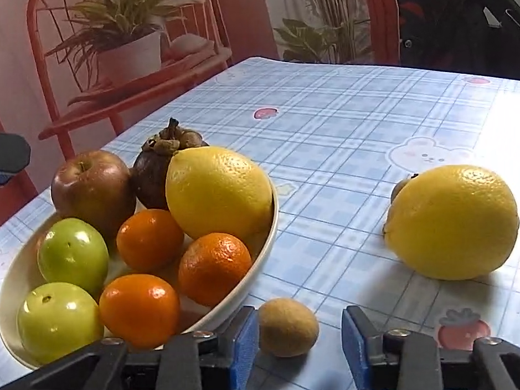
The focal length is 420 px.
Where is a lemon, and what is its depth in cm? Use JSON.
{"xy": [217, 191], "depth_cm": 19.8}
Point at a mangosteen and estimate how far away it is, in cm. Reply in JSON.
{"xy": [156, 169], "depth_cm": 23.0}
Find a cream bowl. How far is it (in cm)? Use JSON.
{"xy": [13, 286], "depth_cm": 20.6}
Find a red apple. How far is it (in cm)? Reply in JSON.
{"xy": [93, 191], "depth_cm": 22.6}
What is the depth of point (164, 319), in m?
0.170
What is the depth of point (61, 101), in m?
0.684
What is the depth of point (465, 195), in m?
0.156
